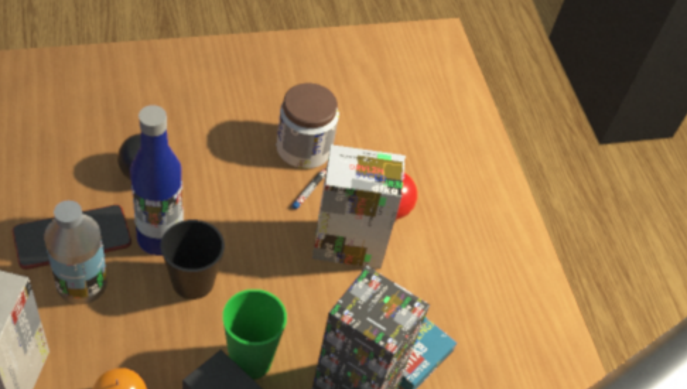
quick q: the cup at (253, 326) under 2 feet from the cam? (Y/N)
N

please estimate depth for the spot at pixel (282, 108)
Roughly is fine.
Roughly 4 feet.

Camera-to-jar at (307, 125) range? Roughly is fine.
I'd say 4 feet.

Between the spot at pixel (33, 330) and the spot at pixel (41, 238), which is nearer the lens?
The spot at pixel (33, 330), by the look of it.

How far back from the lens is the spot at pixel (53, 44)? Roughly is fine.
Maybe 8 feet.

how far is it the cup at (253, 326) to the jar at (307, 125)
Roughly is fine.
About 1 foot apart.

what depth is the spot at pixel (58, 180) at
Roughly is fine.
It's about 4 feet away.

